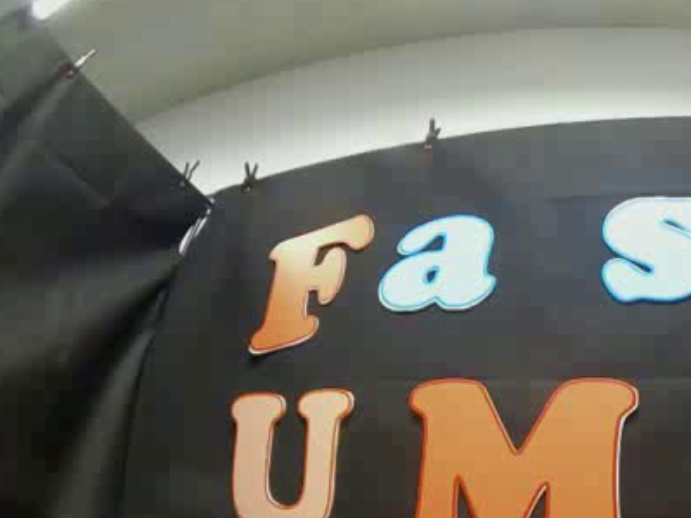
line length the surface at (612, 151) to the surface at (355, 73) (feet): 5
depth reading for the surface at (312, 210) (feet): 5
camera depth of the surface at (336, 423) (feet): 3
